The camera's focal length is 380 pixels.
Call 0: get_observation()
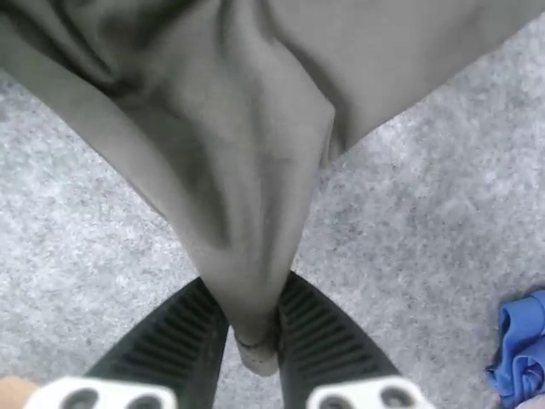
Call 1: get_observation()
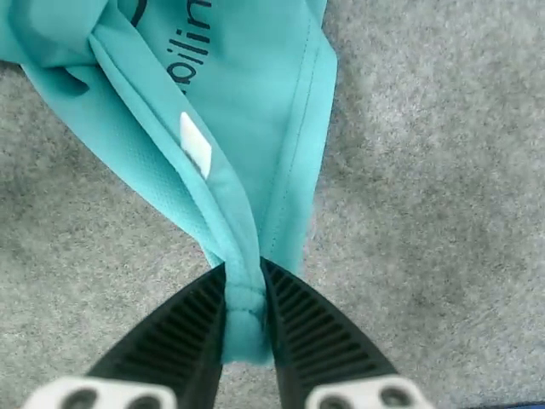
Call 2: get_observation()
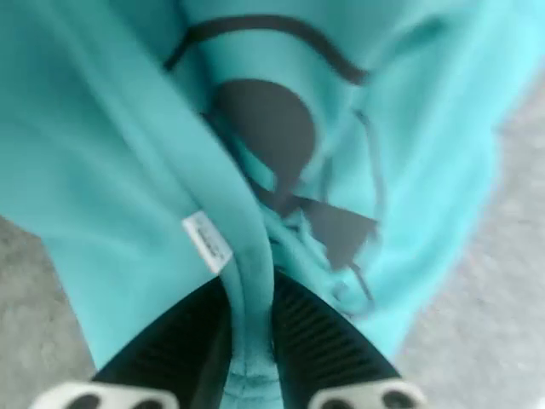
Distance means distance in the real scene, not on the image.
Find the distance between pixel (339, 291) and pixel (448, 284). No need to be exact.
That's roughly 9 cm.

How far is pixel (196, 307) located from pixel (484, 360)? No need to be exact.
23 cm or so.

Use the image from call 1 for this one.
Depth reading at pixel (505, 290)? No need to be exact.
Depth: 26 cm.

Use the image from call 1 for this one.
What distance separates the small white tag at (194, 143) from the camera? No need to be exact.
That's 13 cm.

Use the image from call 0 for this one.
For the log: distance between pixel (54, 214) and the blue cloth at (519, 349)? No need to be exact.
It comes to 23 cm.

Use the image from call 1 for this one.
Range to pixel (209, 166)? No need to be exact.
Close to 12 cm.

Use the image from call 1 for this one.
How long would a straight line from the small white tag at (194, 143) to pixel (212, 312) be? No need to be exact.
5 cm

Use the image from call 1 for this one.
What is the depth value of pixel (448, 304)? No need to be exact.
About 26 cm from the camera.

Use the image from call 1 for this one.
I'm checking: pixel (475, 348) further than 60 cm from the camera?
No

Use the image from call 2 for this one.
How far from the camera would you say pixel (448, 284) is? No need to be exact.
21 cm or so.

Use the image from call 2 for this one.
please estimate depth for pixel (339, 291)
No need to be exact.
The depth is 15 cm.

